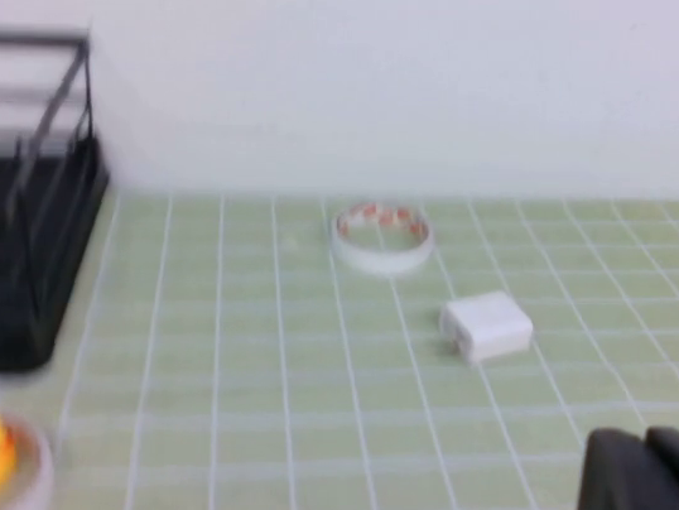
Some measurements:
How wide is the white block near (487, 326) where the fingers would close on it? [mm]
62 mm

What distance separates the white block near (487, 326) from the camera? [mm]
556 mm

